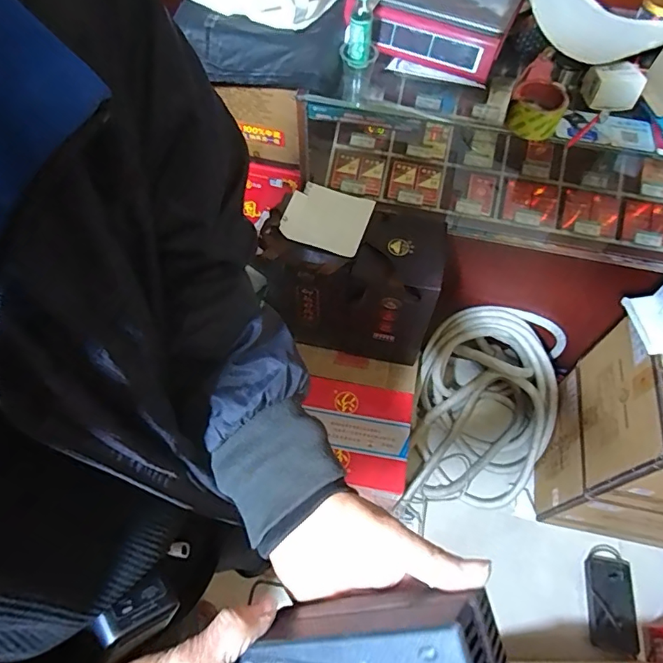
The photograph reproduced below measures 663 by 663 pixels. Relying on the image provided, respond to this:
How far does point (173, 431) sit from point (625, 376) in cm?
97.4

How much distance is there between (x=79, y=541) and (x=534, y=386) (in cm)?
123.6

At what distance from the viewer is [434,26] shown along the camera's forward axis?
2.732 ft

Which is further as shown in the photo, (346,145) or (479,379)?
(479,379)

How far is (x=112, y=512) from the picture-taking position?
0.978 ft

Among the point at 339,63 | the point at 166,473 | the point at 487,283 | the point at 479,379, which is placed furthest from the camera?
the point at 479,379

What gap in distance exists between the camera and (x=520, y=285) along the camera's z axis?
3.873ft

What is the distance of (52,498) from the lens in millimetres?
253

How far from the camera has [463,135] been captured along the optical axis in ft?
3.415

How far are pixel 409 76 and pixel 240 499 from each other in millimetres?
824

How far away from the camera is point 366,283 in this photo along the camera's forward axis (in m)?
0.984

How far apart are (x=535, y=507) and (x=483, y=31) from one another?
45.78 inches

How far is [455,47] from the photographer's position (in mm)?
838

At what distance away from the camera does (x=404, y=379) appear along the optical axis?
1.228 metres

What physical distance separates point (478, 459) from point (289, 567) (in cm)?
115.9

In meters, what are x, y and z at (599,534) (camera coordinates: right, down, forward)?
(0.709, 0.531, 1.290)

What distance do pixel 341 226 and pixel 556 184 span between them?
1.586ft

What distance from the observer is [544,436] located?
132.2cm

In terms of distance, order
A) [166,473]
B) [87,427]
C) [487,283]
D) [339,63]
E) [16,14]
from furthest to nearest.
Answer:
[487,283] → [339,63] → [166,473] → [87,427] → [16,14]

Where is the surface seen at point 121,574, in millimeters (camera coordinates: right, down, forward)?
(-135, 155, 327)

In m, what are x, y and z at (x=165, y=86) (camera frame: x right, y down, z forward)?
(-0.080, -0.120, 0.232)

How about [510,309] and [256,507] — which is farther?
[510,309]

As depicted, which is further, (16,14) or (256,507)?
(256,507)
